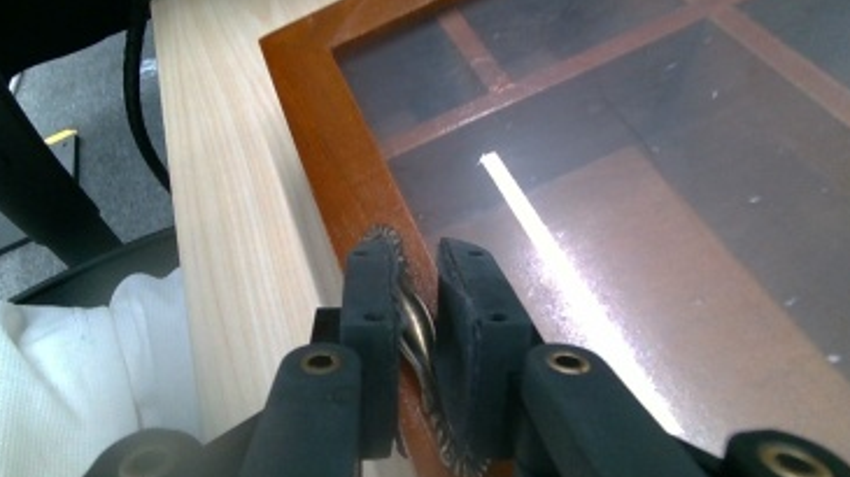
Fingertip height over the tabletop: 65 mm.
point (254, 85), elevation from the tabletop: 0 mm.
